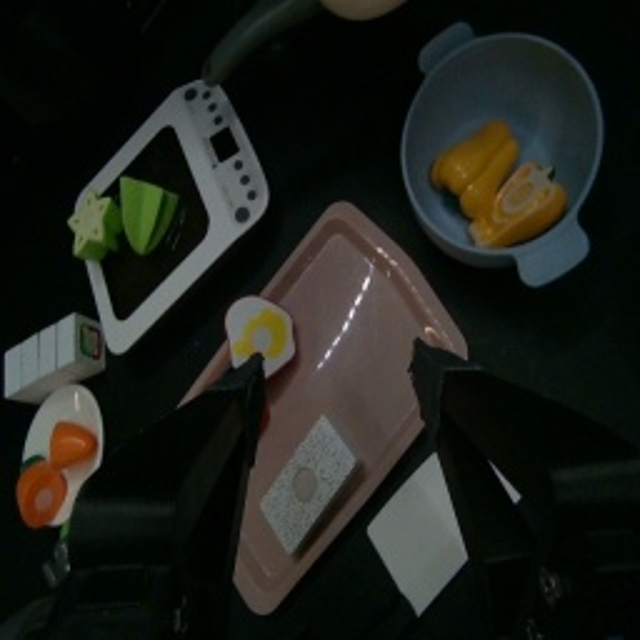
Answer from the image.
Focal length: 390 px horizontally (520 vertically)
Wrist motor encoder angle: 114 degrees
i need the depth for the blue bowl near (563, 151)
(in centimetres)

25.7 cm

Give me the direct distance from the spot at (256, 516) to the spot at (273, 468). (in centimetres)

3.1 cm

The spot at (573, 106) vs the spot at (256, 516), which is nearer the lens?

the spot at (573, 106)

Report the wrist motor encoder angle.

114 degrees

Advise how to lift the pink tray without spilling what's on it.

Keep it level and lift slowly.

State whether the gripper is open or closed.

Open

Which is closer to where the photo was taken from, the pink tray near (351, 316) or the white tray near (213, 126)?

the pink tray

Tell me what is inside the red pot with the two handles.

The pot is blue-grey, not red; it holds yellow pepper pieces.

